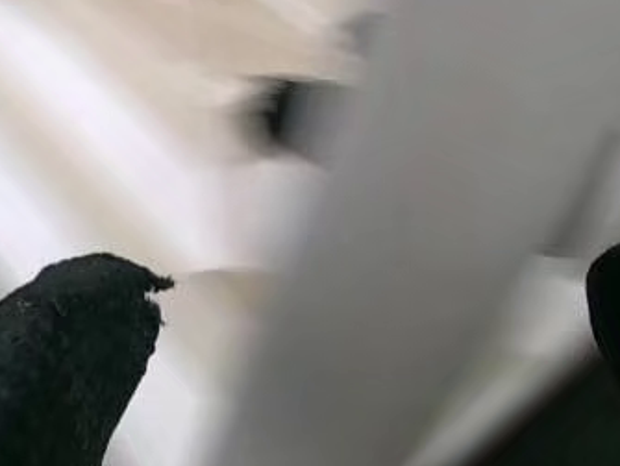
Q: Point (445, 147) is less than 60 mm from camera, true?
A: no
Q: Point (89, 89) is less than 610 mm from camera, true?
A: yes
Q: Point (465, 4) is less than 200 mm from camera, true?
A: yes
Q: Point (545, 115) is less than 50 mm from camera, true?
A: no
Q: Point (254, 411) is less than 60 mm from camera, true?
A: no
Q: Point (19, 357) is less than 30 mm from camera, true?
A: no
